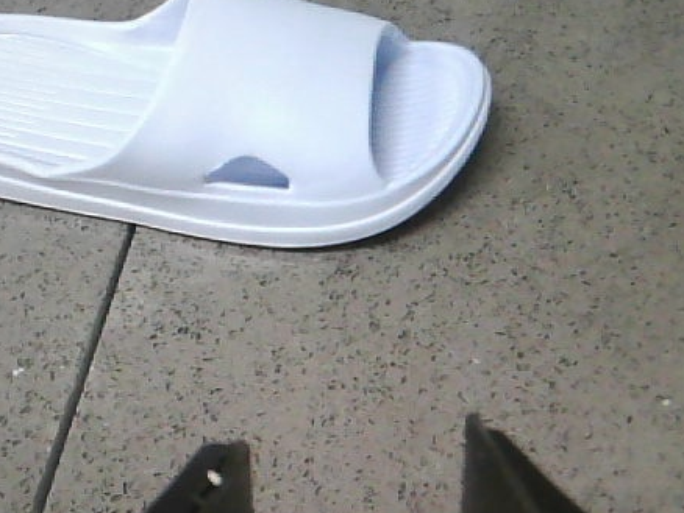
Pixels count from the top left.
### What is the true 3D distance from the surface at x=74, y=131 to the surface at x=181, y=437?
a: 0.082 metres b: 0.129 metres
b

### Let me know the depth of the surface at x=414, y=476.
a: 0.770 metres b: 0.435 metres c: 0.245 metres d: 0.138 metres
c

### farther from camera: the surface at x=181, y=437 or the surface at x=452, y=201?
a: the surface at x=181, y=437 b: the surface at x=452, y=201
b

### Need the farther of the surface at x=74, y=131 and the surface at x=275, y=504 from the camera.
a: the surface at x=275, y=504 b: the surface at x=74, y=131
b

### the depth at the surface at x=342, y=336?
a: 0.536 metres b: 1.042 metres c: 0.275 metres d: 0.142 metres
c

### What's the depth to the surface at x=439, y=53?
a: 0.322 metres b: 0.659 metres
a

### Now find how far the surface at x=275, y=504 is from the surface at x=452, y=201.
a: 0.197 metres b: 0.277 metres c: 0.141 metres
c

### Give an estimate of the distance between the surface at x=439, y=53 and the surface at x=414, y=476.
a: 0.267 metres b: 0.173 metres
b

